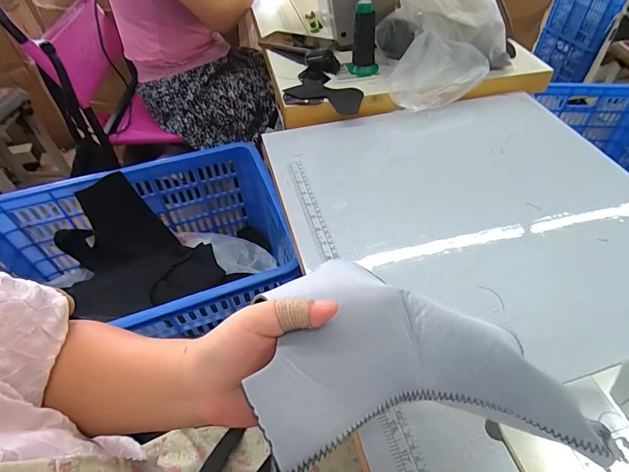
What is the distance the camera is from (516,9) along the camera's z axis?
1.522m

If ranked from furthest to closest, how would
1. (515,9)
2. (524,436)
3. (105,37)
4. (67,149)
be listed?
(67,149)
(515,9)
(105,37)
(524,436)

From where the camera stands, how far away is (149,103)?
111.3 centimetres

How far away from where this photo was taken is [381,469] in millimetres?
324

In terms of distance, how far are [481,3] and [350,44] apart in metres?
0.270

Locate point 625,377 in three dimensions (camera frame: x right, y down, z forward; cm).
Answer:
(21.8, 9.9, 24.8)

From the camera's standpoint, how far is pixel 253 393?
20.2cm

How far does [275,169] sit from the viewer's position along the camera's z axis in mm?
690

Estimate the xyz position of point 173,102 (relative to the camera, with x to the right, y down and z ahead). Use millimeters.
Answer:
(-393, -376, 1073)

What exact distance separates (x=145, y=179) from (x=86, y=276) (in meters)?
0.284

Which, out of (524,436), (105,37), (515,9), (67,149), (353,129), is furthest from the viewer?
(67,149)

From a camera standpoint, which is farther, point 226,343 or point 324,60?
point 324,60

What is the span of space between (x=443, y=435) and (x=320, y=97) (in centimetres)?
56.7

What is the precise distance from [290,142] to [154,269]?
499 millimetres

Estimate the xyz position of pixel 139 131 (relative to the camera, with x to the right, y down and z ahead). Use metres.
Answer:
(-0.523, -0.316, 1.155)

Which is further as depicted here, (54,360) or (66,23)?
(66,23)

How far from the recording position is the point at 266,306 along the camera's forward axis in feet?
0.796

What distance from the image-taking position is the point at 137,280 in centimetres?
94.8

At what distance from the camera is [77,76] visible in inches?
55.58

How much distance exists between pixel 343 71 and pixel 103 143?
774 mm

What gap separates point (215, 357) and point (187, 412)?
0.167 ft

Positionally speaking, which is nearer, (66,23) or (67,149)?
(66,23)

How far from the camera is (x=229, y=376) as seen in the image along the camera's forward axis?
23.6cm
